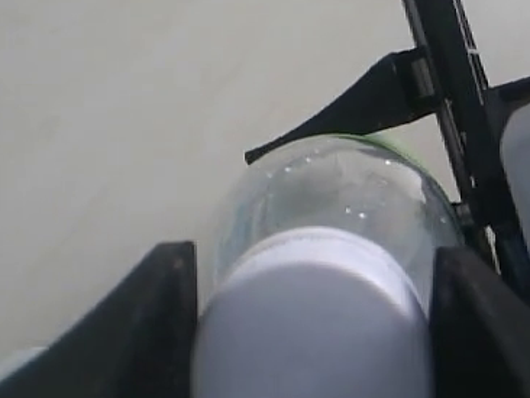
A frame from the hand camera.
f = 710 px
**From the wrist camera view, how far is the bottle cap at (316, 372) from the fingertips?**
3.5 centimeters

